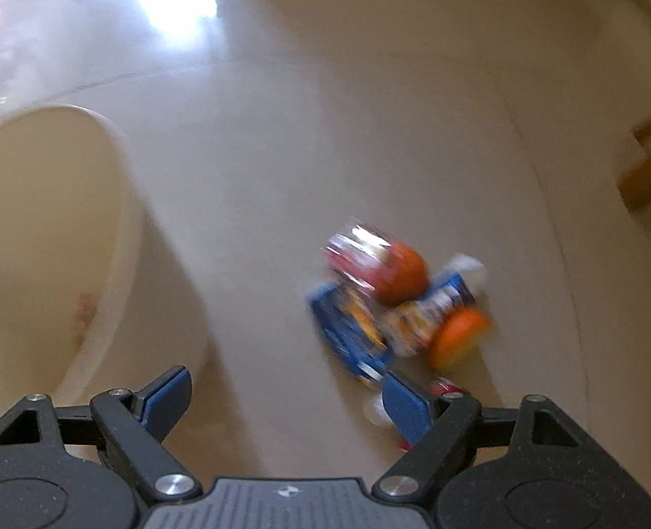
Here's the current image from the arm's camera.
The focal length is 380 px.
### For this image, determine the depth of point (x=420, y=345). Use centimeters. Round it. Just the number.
39

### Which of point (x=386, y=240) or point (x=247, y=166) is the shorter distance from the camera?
point (x=386, y=240)

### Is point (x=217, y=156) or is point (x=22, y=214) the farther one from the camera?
point (x=217, y=156)

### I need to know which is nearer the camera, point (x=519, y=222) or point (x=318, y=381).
point (x=318, y=381)

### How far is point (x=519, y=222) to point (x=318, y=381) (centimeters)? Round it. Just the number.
37

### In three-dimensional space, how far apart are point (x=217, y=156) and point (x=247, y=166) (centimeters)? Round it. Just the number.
5

